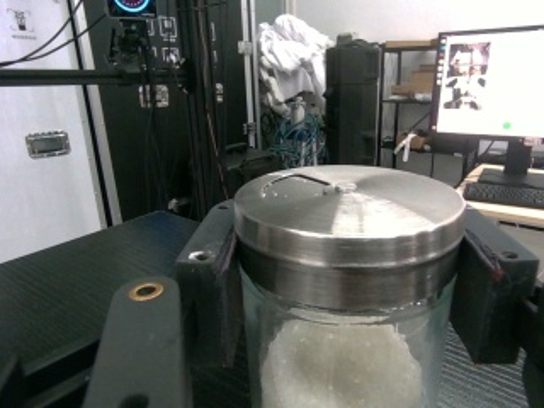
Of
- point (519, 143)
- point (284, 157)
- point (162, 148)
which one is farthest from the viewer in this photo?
point (284, 157)

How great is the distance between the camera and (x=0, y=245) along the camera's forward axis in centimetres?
161.5

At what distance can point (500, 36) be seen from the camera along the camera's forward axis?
112.7 cm

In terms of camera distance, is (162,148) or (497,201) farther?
(162,148)

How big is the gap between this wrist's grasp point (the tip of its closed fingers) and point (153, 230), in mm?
239

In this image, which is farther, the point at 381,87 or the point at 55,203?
the point at 381,87

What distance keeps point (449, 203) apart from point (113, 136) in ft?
6.358

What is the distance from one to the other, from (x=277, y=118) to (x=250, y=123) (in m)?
0.238

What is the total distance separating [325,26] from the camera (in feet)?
10.500

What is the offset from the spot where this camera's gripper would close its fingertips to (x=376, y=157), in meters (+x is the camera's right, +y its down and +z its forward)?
(0.688, -0.321, 2.321)

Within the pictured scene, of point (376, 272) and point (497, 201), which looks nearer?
point (376, 272)

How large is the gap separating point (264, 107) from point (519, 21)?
1.780 meters

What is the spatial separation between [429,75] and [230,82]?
1.465 meters

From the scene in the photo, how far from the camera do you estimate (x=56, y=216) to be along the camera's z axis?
173.9 cm

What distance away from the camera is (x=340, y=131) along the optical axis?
2.282m

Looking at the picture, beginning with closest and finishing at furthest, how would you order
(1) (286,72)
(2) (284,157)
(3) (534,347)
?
(3) (534,347) → (2) (284,157) → (1) (286,72)

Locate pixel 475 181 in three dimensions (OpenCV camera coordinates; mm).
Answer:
(702, -79, 1214)

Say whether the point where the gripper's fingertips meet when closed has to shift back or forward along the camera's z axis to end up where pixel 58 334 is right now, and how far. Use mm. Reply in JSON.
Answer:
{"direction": "forward", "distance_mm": 88}

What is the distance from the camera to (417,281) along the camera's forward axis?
0.216ft

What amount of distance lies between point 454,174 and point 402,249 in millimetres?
3102

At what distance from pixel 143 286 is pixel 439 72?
1429 millimetres

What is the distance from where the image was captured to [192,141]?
4.316 ft

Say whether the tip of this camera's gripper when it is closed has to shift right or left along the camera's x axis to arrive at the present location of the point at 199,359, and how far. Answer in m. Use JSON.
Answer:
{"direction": "left", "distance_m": 0.033}

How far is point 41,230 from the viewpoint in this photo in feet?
5.604

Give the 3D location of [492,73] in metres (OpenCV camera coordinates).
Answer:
(0.733, -0.434, 1.162)

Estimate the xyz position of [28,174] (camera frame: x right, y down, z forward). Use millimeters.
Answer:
(-1015, -125, 1631)

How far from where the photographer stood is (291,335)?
7.2 centimetres
